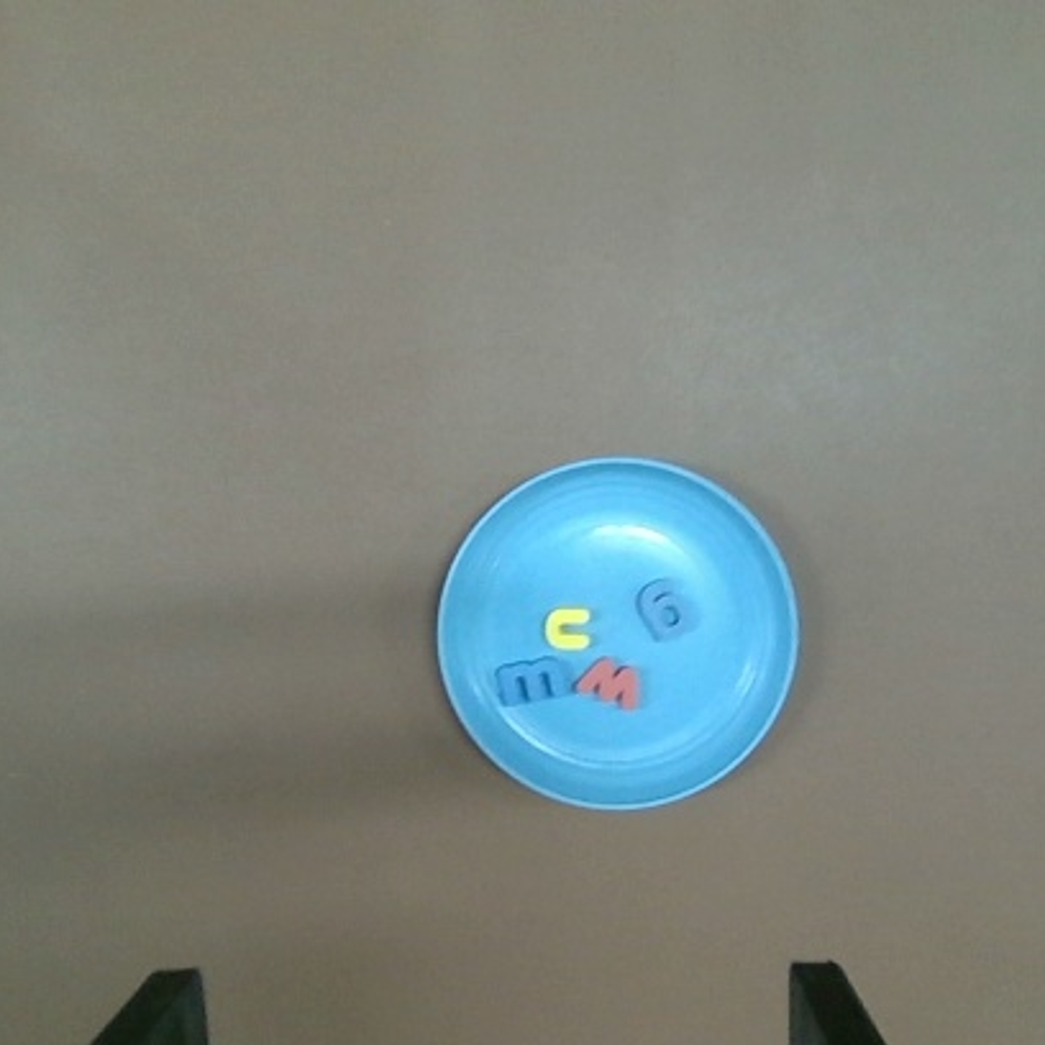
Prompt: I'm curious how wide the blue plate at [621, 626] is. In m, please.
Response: Just about 0.197 m.

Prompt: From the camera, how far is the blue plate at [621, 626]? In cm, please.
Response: Depth: 56.3 cm.

